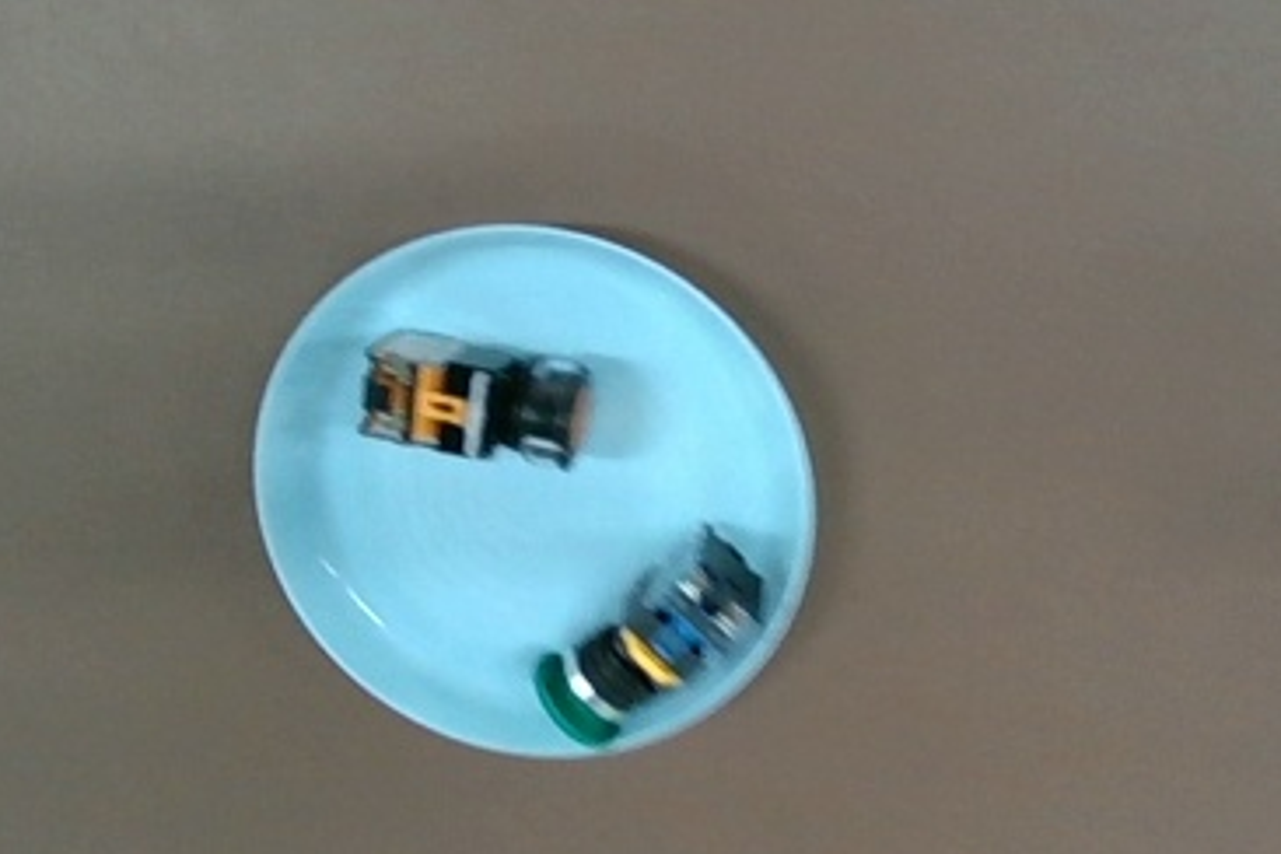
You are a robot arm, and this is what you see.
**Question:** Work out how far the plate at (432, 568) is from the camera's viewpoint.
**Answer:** About 47.1 centimeters.

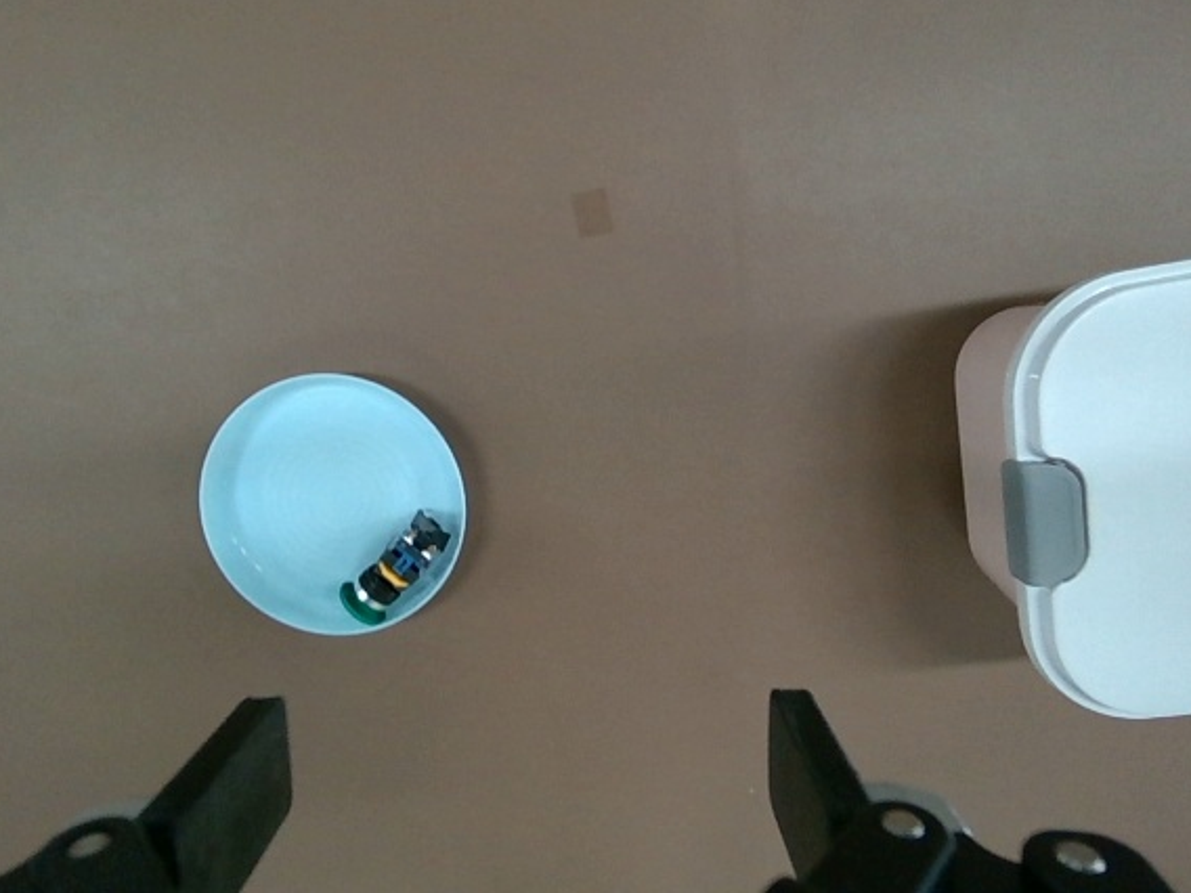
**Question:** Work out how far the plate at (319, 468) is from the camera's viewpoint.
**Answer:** About 56.7 centimeters.

